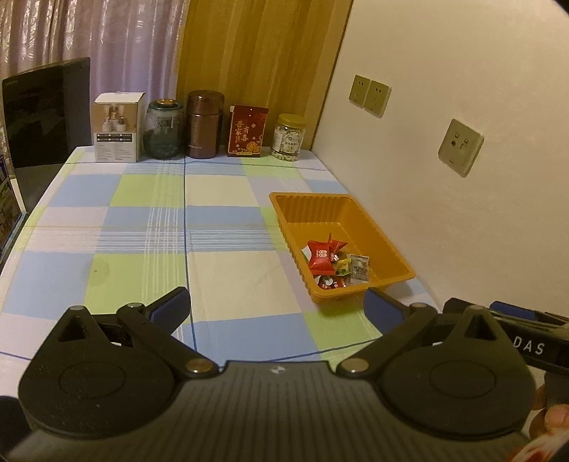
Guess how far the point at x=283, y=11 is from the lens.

About 62.1cm

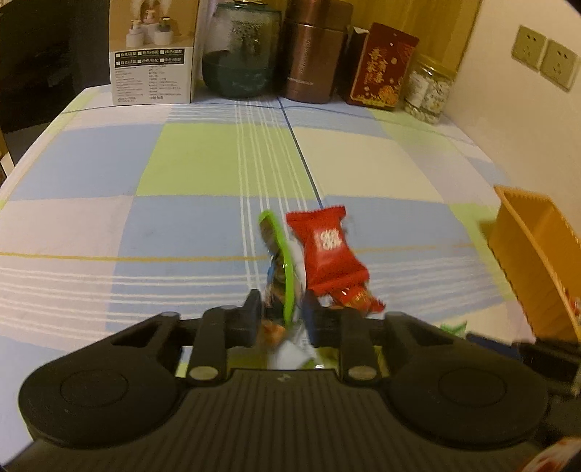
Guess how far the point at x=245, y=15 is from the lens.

About 30.2cm

